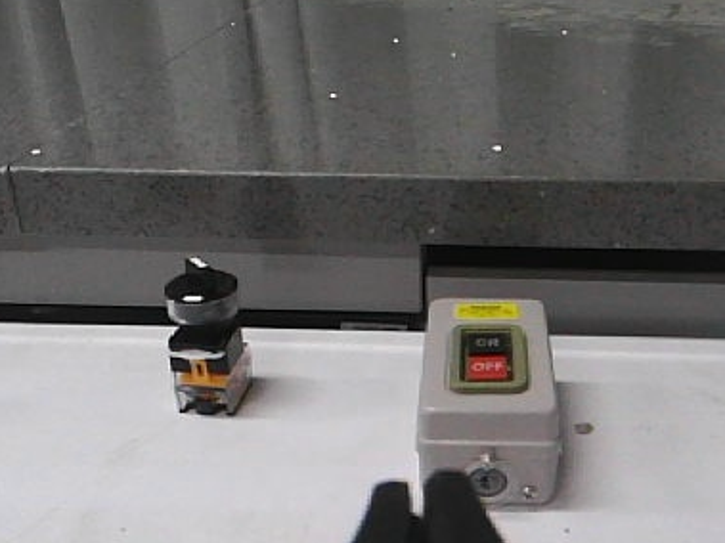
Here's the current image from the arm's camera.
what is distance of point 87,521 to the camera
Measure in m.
About 0.400 m
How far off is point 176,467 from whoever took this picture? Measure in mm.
About 431 mm
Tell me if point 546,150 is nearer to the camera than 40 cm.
No
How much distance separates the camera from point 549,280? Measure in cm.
About 51.9 cm
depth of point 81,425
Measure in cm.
About 46.4 cm
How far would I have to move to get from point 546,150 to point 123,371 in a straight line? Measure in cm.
About 26.1 cm
